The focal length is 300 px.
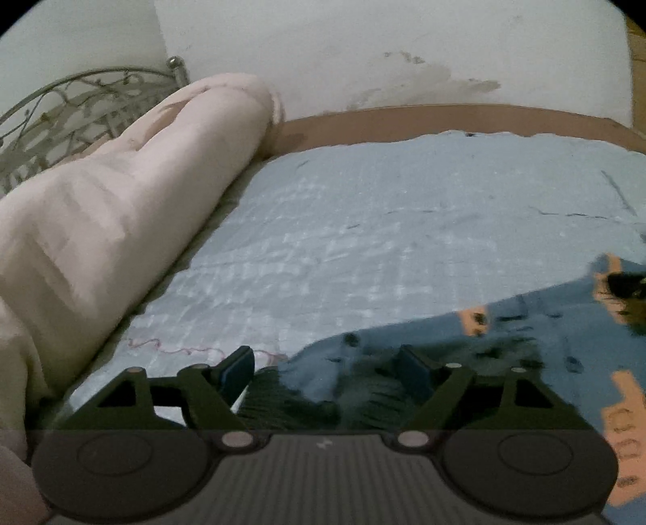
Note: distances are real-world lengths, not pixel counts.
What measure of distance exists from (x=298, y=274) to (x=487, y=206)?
0.207 metres

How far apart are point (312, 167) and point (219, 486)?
0.480 meters

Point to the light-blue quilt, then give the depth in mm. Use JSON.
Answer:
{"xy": [364, 225], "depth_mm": 296}

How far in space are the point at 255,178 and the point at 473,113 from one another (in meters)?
0.833

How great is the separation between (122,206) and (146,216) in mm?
30

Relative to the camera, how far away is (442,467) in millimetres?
48

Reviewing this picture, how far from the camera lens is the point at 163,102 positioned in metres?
0.618

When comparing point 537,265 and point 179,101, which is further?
point 179,101

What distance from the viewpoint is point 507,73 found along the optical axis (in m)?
0.858

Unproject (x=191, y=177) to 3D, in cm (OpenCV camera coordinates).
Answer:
(-17.3, -13.0, 34.1)

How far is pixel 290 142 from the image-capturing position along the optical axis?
0.925 m

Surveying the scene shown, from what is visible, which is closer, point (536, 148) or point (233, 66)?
point (536, 148)

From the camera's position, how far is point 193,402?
72 millimetres

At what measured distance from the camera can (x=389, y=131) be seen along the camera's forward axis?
775 millimetres

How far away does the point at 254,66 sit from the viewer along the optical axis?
3.877ft

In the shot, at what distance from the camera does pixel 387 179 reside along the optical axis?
0.372 m

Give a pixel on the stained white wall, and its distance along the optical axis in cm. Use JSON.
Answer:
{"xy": [364, 48], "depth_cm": 100.2}

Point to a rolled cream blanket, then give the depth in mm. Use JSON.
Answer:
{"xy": [121, 201], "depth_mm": 254}

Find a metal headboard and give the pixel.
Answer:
[61,108]

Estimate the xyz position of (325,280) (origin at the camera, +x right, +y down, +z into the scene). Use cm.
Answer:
(-0.1, 0.1, 24.1)

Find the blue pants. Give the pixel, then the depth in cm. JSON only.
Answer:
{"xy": [505, 339], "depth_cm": 13.2}

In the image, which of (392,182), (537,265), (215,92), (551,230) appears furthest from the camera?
(215,92)
